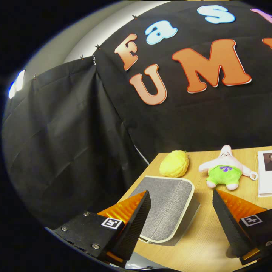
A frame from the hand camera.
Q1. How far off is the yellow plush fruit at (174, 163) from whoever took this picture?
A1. I'd estimate 59.0 centimetres.

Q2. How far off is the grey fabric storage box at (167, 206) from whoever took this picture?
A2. I'd estimate 30.5 centimetres.

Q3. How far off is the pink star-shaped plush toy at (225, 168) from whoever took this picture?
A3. I'd estimate 36.3 centimetres.

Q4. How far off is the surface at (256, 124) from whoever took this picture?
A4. I'd estimate 43.0 centimetres.

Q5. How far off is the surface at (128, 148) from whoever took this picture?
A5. I'd estimate 120.6 centimetres.

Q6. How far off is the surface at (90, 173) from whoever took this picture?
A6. I'd estimate 96.9 centimetres.

